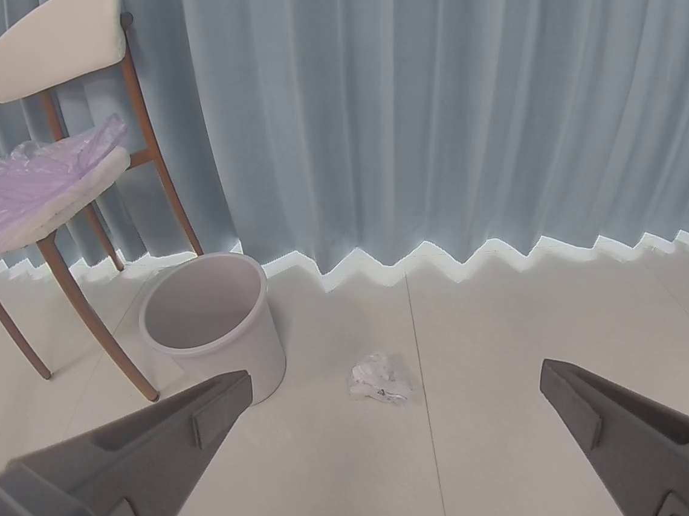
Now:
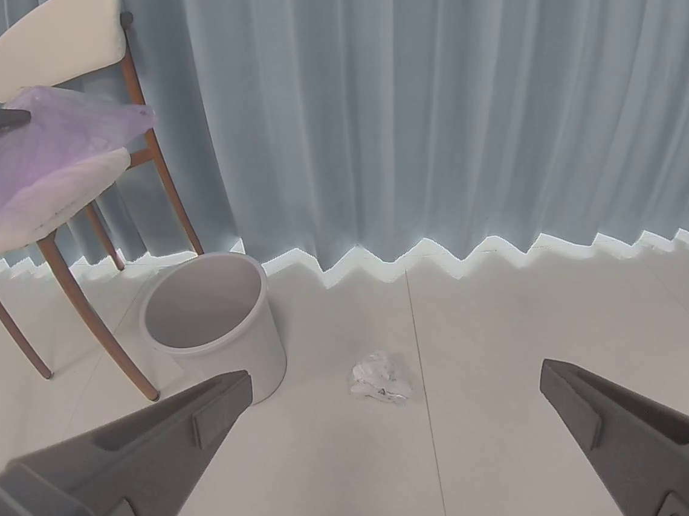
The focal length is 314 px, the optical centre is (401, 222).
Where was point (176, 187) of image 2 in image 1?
[175, 188]
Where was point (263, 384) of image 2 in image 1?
[262, 384]
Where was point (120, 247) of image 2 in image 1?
[120, 248]
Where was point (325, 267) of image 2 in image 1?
[324, 269]
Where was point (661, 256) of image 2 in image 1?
[662, 257]
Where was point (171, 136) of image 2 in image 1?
[170, 137]
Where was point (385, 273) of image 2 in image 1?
[385, 276]
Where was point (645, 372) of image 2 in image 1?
[645, 373]
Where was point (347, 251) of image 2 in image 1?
[347, 254]
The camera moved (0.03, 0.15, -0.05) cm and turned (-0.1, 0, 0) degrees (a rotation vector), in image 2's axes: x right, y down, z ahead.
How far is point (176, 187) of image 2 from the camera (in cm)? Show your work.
Same point in image 1: (175, 188)
Lens distortion: too large to triangulate
Depth by eye ≈ 65.9 cm
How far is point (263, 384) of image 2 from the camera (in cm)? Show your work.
Same point in image 1: (262, 384)
Lens distortion: too large to triangulate
Depth by eye ≈ 51.3 cm
